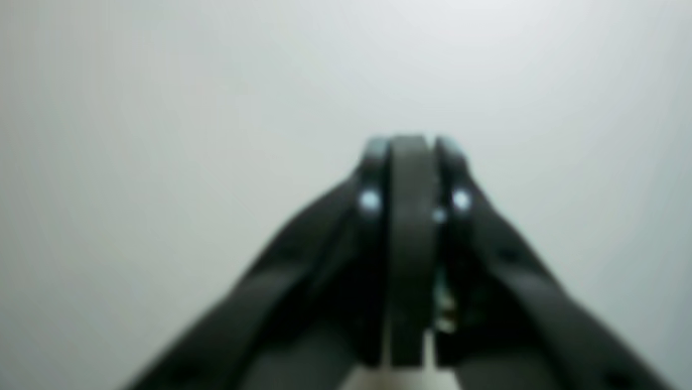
- How far is it from pixel column 263, row 290 over to pixel column 122, row 80? Measure in inches.
- The distance is about 5 inches.
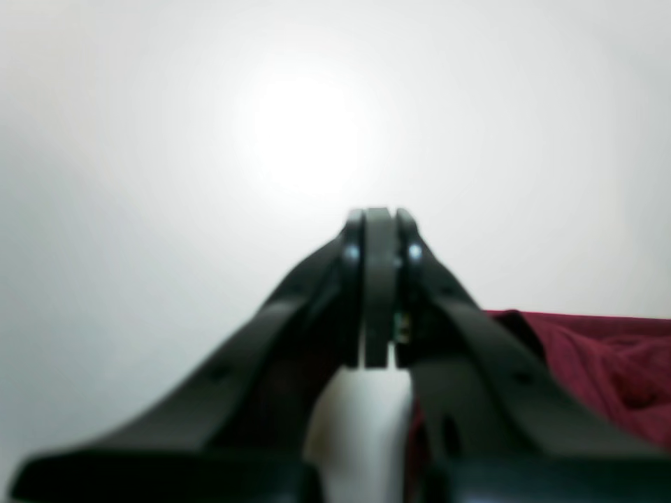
- How far is it from pixel column 492, row 339 over to pixel column 235, row 107? Measure in inches.
- The distance is about 7 inches.
